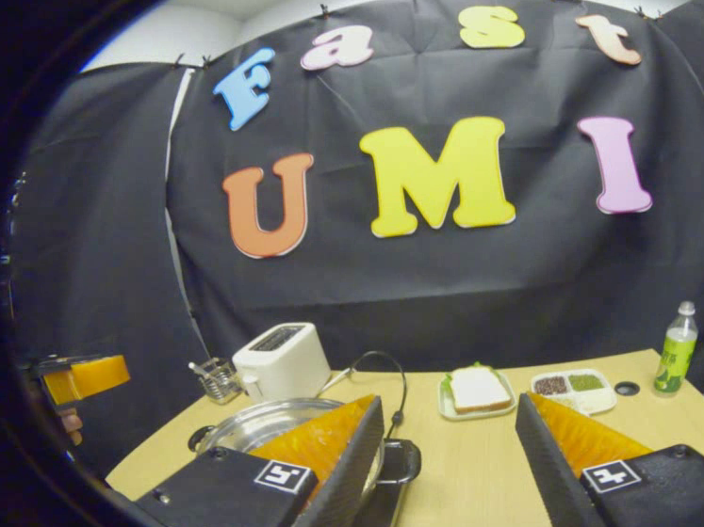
Compared with the wooden table @ (482,492), is the divided tray @ (574,388) farther from the camera?
=> yes
Taking depth into account, what's the distance between the wooden table @ (482,492) and the green bottle @ (675,351) (inches)? Just the number.
=> 16.8
Looking at this photo, what's the depth of the sandwich plate @ (478,390) (inches)? Just the number.
=> 19.6
Give me the range from the camera to the point at (604,135). (Unit: inches) Just the number.
=> 21.0
camera distance: the green bottle @ (675,351) less than the point at (403,155)?
=> yes
Can you tell how far the point at (242,304) is from the camera (inches)? Just the number.
=> 37.3
